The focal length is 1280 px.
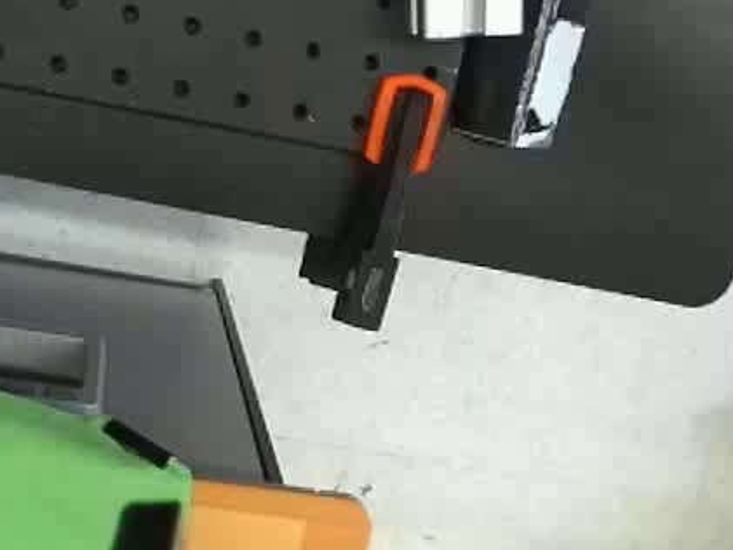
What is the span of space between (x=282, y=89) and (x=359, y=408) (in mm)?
805

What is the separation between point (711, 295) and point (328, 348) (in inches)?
28.61

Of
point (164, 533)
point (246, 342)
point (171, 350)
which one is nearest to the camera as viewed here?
point (164, 533)

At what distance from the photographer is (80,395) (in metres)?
0.811

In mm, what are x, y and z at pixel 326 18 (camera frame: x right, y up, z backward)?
(-17, 102, -526)

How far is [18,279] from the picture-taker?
3.616 ft

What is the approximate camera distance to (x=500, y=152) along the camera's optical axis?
562 mm

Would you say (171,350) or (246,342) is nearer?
(171,350)

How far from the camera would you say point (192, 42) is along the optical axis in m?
0.521

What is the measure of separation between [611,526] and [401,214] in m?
0.932

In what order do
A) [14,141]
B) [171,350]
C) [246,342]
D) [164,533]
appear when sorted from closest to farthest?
[164,533] → [14,141] → [171,350] → [246,342]

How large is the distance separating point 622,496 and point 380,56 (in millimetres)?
942

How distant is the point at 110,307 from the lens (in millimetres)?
1067

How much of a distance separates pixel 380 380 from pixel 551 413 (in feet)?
0.613

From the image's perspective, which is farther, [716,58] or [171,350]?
[171,350]

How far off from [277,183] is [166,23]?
79 mm

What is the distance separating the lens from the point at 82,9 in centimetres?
51.2

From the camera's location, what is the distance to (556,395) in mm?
1336

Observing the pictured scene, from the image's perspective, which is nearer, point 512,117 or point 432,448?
point 512,117

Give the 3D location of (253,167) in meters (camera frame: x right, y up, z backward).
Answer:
(-0.048, 0.044, -0.540)

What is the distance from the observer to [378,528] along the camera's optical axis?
1.335 m

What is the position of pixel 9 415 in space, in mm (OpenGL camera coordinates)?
(-204, -80, -718)

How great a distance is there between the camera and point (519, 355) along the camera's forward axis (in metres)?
1.321
